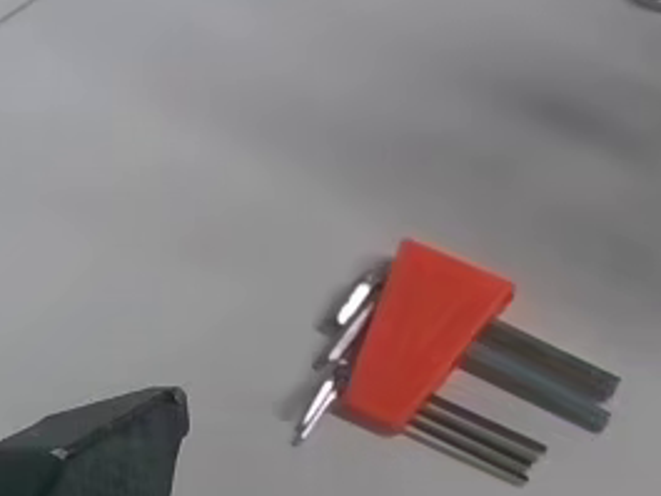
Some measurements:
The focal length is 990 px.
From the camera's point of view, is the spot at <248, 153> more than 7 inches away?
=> Yes.
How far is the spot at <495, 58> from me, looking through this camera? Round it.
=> ~11 inches.
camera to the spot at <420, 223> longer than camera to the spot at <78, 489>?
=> Yes.
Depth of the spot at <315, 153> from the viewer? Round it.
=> ~10 inches.
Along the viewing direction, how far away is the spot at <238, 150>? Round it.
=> ~10 inches.
